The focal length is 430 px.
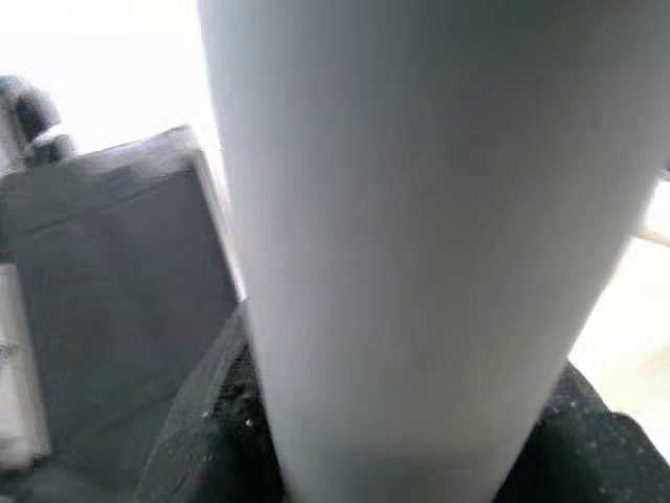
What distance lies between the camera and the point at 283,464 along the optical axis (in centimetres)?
6.2

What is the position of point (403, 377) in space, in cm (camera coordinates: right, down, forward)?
(0.9, 1.7, 5.6)

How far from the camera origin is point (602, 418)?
0.061 m

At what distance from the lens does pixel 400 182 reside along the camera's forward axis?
0.044 meters

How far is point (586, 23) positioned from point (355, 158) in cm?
2.3

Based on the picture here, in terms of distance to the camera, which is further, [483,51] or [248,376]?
[248,376]

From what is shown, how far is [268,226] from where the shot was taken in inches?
2.06

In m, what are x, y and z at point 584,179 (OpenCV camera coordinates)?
(0.026, -0.008, 0.045)

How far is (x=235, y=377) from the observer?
0.064 metres

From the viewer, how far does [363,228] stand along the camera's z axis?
1.87 inches

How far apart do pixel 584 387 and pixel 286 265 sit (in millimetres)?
50

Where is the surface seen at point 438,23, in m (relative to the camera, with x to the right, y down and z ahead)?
(0.009, -0.020, 0.037)

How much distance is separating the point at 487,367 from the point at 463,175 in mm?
27

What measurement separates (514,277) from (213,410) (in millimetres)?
44

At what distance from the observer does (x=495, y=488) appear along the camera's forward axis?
64 mm

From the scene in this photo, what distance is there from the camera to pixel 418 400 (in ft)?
0.191

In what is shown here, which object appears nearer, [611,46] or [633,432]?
[611,46]

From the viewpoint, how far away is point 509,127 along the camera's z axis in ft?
0.135
